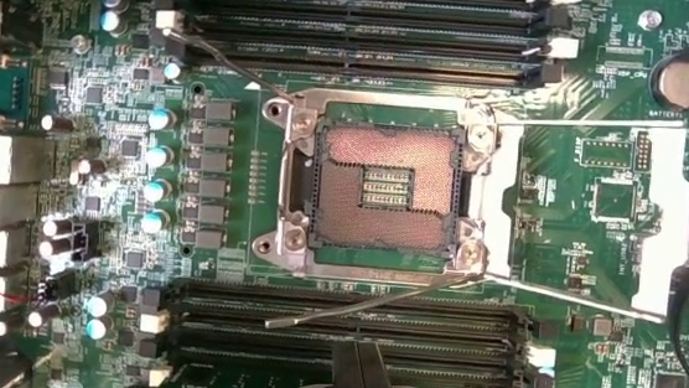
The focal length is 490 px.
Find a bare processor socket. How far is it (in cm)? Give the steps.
Position in the image: (379, 181)
Edges: (315, 184), (457, 193)
Size in the image = sqrt((457 - 315)^2 + (193 - 184)^2) = 142 px
Physical size ≈ 5.7 cm
Distance from the camera = focal length * physical size / size in the image = 490 * 5.7 / 142 = 19.7 cm
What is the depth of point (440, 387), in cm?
19.7
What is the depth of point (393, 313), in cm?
19.8
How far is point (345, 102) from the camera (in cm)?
19.9
